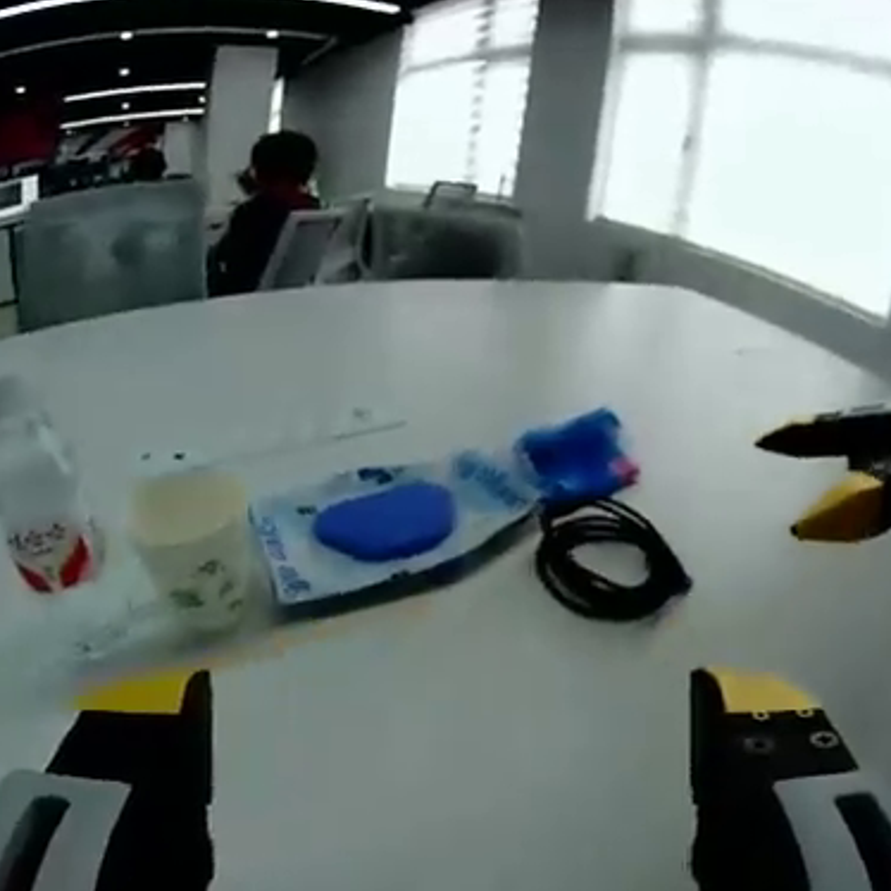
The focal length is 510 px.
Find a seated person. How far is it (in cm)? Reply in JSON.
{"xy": [268, 203], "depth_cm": 152.0}
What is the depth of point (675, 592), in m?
0.33
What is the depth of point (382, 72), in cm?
415.9
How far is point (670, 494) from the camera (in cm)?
45.1
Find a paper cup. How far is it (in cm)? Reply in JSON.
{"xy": [194, 544], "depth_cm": 22.5}
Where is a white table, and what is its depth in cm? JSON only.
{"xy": [446, 787], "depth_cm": 20.3}
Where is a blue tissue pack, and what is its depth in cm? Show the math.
Position in the image: (575, 456)
Edge pixels: (566, 422), (591, 497)
Apparent size = √((591 − 566)² + (497 − 422)²) = 79 px
Physical size ≈ 7.3 cm
Distance from the camera = focal length × physical size / apparent size = 510 × 7.3 / 79 = 47.1 cm
